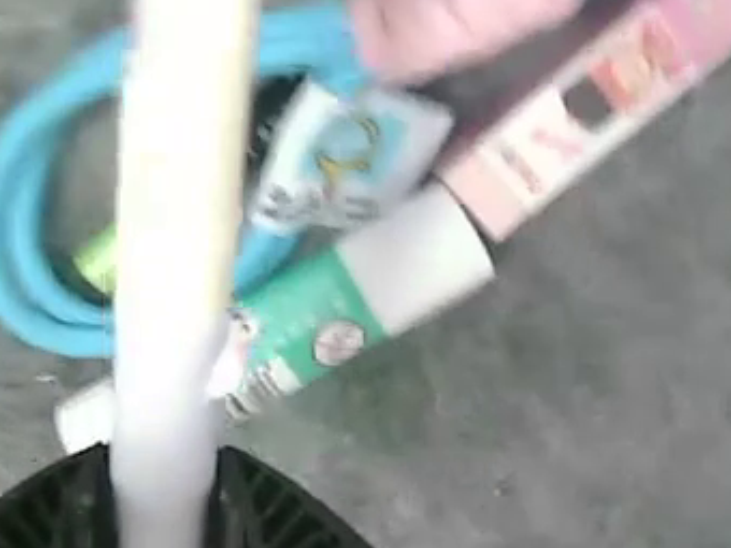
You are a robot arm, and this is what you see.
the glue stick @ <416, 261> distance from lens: 16.7cm
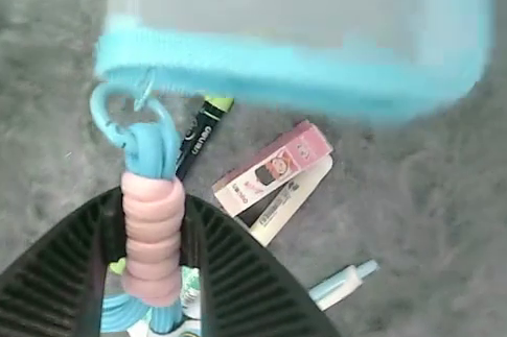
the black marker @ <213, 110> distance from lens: 23.6cm
